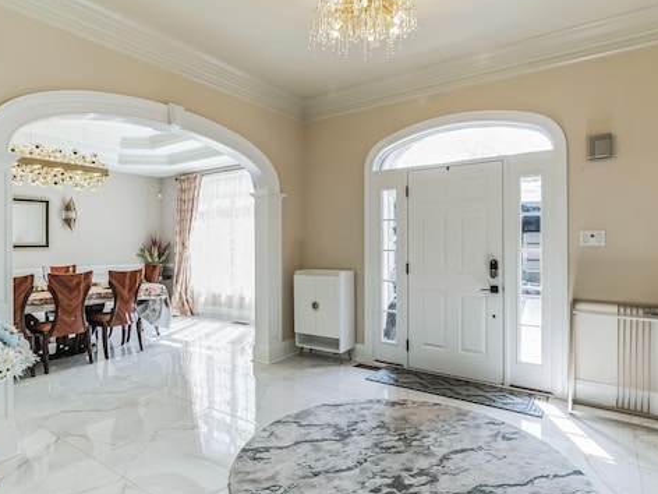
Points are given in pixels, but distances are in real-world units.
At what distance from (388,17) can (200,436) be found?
3.21 metres

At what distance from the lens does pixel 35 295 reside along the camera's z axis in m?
4.60

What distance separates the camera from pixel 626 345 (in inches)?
132

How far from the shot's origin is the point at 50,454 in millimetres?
2671

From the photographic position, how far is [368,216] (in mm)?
4666

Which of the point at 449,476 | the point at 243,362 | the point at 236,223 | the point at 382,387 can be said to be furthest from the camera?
the point at 236,223

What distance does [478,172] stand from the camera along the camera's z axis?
4.03 m

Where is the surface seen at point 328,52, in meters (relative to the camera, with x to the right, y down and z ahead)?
(-0.01, -1.82, 3.77)

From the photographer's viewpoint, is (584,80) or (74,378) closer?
(584,80)

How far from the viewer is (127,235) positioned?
317 inches

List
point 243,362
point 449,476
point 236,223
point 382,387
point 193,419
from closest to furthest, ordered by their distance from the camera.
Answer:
point 449,476
point 193,419
point 382,387
point 243,362
point 236,223

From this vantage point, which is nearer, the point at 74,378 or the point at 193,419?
the point at 193,419

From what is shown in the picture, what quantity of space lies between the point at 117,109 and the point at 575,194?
3870 mm

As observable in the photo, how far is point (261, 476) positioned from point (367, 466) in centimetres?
65

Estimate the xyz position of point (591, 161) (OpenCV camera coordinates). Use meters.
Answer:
(2.21, -0.73, 3.49)

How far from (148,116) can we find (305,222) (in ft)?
7.64

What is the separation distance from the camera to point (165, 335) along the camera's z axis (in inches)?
242

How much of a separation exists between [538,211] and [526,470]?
2.19m

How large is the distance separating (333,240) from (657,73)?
130 inches

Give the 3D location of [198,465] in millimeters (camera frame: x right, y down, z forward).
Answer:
(-820, 1366, 2568)

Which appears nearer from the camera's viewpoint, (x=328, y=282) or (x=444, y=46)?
(x=444, y=46)

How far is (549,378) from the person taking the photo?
3.74 m

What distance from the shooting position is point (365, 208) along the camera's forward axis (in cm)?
468
